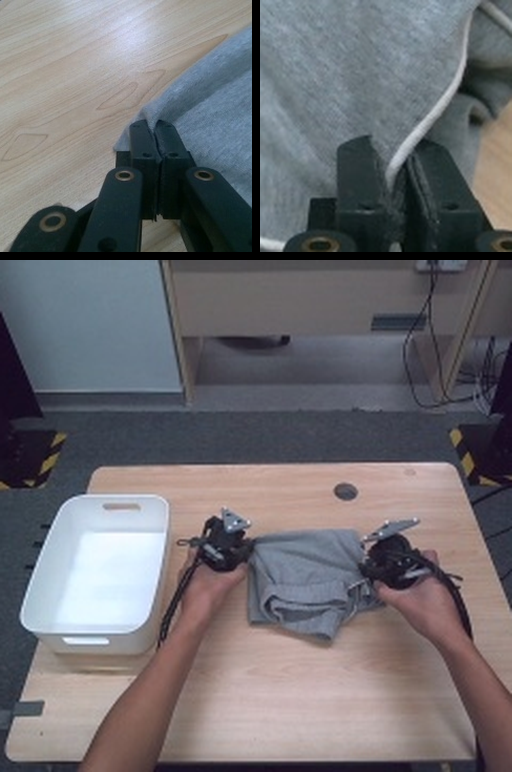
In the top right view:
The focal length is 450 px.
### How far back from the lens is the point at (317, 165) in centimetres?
11.4cm

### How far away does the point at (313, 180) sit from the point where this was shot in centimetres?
11.3cm

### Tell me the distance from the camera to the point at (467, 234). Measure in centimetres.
7.7cm

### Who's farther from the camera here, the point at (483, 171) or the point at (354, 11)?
the point at (483, 171)

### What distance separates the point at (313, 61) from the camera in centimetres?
13.3cm

